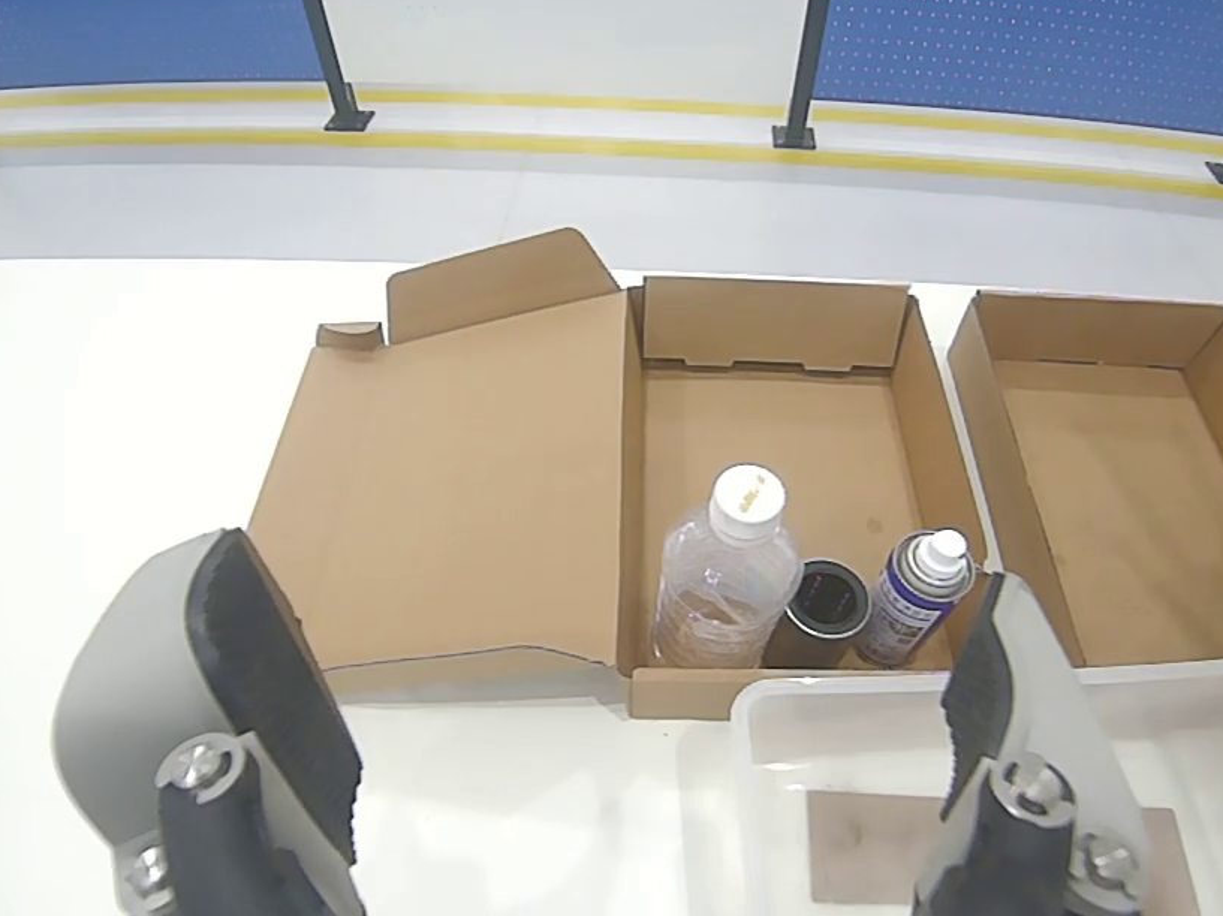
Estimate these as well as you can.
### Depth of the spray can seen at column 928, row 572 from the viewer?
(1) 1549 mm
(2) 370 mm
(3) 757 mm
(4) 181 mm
(2) 370 mm

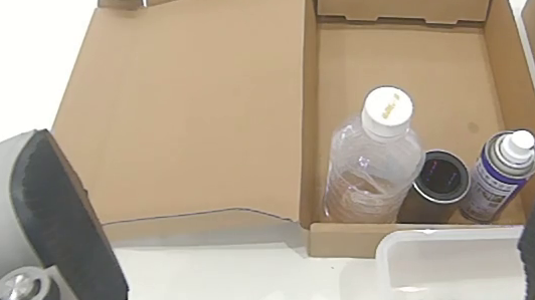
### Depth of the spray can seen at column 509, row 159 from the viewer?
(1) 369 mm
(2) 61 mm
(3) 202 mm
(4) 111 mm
(1) 369 mm

